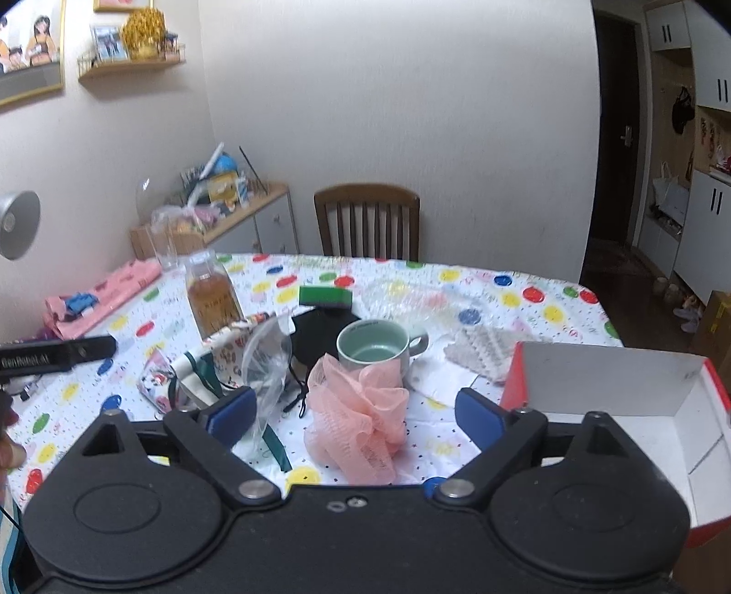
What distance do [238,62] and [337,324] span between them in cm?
129.4

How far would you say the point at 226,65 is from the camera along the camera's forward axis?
3.567ft

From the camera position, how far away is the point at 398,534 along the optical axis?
0.049 m

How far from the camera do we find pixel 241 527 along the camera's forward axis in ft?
0.160

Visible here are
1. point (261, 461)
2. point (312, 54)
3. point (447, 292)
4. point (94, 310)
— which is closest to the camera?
point (261, 461)

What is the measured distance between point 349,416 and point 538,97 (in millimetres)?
1235

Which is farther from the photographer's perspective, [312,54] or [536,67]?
[312,54]

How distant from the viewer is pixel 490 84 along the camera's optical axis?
0.939m

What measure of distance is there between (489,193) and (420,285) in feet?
2.506

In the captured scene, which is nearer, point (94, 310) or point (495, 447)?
point (495, 447)

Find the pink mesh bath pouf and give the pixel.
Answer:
(357, 421)

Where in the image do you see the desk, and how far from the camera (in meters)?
(503, 293), 0.585 meters

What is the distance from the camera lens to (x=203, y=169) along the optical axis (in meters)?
1.210

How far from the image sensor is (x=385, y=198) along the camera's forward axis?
1.232 m

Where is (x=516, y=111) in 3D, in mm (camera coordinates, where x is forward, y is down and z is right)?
(964, -713, 563)

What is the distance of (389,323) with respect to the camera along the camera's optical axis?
0.428 m

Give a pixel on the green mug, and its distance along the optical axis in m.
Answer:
[373, 350], 0.450 m

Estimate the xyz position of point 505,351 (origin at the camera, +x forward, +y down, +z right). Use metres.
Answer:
(0.440, 0.056, 0.204)

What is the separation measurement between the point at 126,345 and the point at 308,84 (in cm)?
111.6

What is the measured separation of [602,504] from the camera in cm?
4.6
